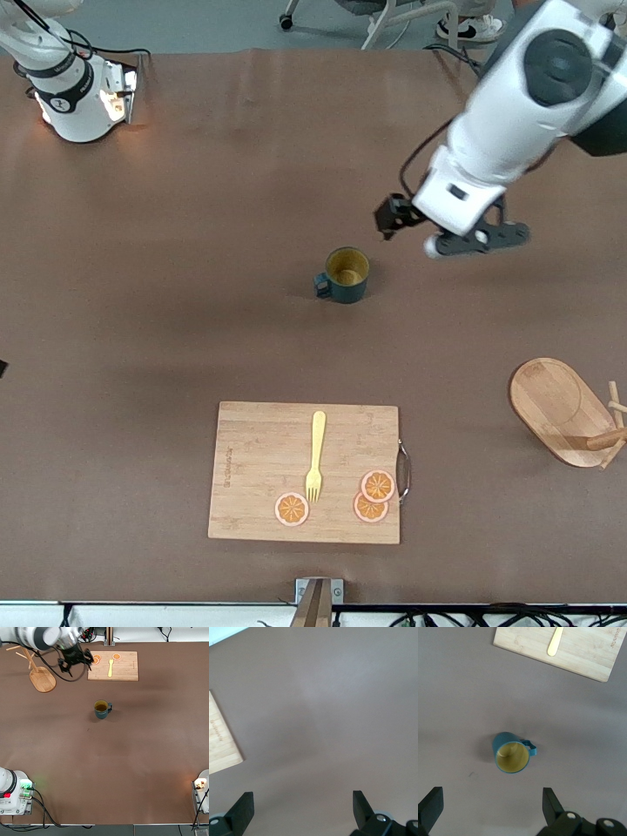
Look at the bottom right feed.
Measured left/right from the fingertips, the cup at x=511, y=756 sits 3.4 centimeters to the right.
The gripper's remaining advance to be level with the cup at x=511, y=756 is 31.5 centimeters.
